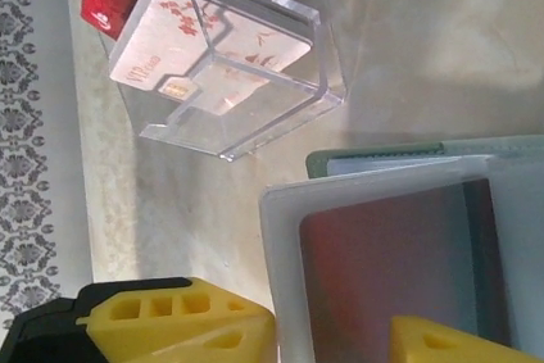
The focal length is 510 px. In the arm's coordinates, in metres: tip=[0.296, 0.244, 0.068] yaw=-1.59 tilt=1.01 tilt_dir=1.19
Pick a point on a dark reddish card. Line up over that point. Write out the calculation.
Dark reddish card: at (370, 248)
Where the gripper would land: (338, 339)
Gap right in the image: about -0.002 m
Gap up in the image: about 0.016 m
Image right, in the arm's axes = (cos(yaw), sin(yaw)) = (cos(-1.59), sin(-1.59)) = (-0.019, -1.000)
Image up, in the arm's axes = (-sin(yaw), cos(yaw)) = (1.000, -0.019)
Move = gap right * image right + gap up * image up = -0.002 * (-0.019, -1.000) + 0.016 * (1.000, -0.019) = (0.016, 0.002) m
Target = tip + move = (0.296, 0.244) + (0.016, 0.002) = (0.312, 0.246) m
Distance to move = sqrt(0.016^2 + 0.002^2) = 0.016 m
Lined up to begin with (within 0.02 m)? 0.016 < 0.02, so yes
